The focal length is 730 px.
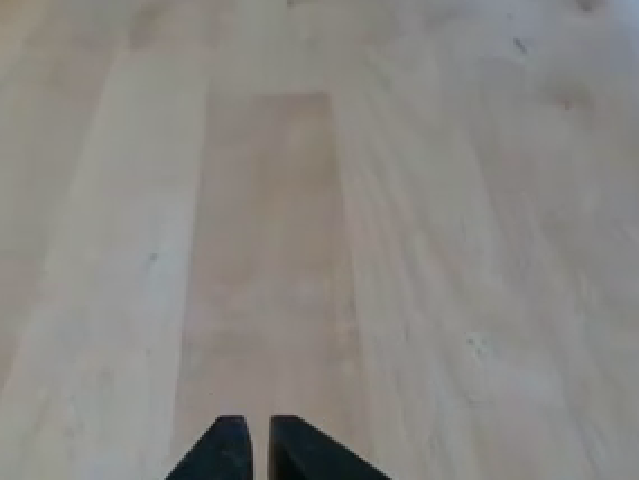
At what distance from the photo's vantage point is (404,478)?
162 mm

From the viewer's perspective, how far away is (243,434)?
96 mm

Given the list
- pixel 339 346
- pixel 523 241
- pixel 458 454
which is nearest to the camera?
pixel 458 454

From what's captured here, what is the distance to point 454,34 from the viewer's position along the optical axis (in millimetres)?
337

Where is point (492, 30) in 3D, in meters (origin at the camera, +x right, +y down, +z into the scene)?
(0.071, -0.089, 0.340)

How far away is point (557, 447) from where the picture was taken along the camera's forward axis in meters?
0.170

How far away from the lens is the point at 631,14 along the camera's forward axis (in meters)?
0.346

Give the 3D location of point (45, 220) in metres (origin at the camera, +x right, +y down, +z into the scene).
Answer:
(-0.092, -0.007, 0.235)

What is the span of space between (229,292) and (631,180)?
0.133 metres

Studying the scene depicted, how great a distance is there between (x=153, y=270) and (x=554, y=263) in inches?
4.52

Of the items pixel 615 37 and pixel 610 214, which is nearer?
pixel 610 214

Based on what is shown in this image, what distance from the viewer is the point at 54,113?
29.2cm

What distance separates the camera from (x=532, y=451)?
0.169 meters

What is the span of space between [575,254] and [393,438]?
0.085 metres

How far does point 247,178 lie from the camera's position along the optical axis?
25.3 cm

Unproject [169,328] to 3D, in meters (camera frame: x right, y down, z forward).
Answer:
(-0.042, 0.024, 0.197)

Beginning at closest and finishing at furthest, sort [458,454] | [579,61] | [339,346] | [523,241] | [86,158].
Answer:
[458,454], [339,346], [523,241], [86,158], [579,61]

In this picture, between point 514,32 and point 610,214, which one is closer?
point 610,214

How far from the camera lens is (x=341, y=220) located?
0.770 feet

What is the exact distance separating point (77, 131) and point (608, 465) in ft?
0.705

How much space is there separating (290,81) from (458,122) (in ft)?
0.232

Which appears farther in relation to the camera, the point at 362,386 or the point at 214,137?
the point at 214,137

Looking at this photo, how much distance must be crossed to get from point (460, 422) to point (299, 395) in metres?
0.038
